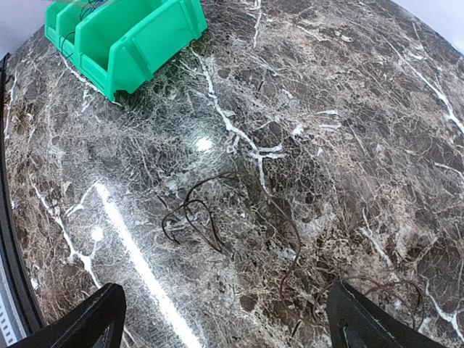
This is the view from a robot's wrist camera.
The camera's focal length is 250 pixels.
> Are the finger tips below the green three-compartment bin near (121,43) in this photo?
Yes.
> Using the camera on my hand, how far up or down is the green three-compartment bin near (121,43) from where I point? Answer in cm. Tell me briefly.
Roughly 11.7cm up.
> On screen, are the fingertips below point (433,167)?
Yes.
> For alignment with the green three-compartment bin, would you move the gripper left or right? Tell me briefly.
Left, that's it.
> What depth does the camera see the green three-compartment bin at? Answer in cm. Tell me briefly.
Maybe 22.4cm.
